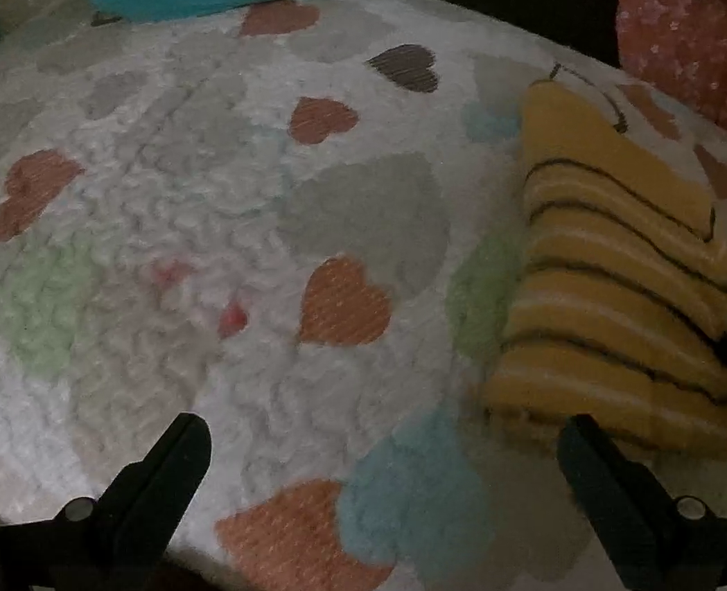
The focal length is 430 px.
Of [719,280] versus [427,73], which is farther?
[427,73]

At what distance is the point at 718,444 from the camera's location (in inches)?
7.35

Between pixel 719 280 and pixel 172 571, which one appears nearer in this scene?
pixel 172 571

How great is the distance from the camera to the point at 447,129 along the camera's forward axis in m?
0.334

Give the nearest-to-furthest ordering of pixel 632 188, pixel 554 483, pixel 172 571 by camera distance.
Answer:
pixel 172 571
pixel 554 483
pixel 632 188

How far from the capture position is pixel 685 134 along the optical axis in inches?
15.53

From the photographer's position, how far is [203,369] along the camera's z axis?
0.725 feet

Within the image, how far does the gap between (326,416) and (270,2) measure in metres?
0.448

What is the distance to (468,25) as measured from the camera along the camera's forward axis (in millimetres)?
423

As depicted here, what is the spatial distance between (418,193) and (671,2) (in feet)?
1.514

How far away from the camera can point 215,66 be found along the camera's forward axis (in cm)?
34.5

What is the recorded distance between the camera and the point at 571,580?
18.6 centimetres

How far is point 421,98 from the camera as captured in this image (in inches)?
13.78

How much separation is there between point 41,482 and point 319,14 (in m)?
0.494

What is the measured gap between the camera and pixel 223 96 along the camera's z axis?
12.90 inches

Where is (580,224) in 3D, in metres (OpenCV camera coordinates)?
(0.121, -0.040, 0.214)

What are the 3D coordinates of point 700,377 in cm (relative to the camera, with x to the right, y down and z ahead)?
(19.8, 5.0, 19.1)

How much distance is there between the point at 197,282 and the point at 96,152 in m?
0.163

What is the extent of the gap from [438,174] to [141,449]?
27.1cm

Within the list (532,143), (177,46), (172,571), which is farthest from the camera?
(177,46)

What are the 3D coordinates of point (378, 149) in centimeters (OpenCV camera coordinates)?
(1.1, -11.3, 31.6)

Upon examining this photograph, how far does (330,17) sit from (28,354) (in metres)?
0.428

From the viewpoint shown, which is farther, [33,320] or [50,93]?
[50,93]
